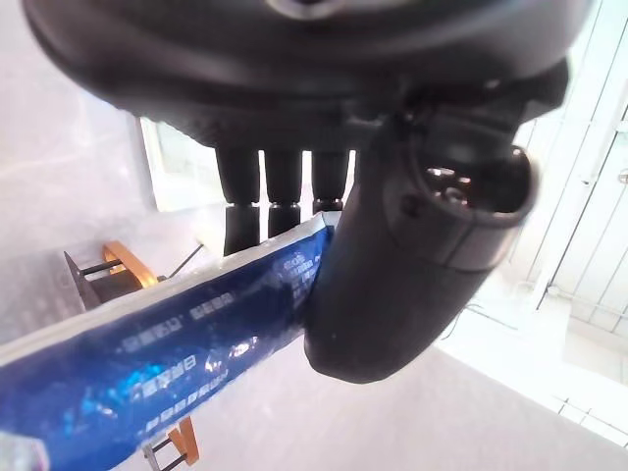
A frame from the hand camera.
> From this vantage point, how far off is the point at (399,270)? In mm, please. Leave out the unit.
59
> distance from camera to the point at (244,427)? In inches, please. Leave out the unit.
22.1
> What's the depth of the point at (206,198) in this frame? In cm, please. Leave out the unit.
39.5
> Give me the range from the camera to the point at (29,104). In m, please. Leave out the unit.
0.247
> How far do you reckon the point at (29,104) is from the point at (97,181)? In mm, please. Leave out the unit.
80
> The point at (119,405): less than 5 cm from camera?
no
